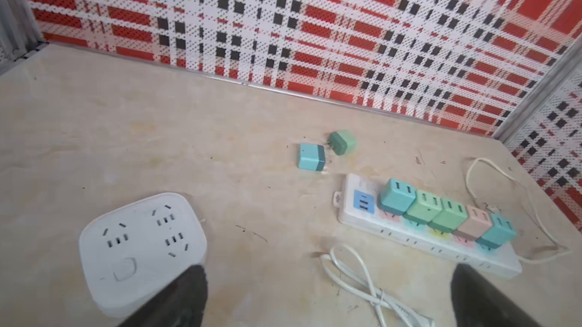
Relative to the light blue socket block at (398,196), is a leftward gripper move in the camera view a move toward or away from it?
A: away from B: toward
A

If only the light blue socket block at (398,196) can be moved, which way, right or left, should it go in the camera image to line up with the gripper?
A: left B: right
A

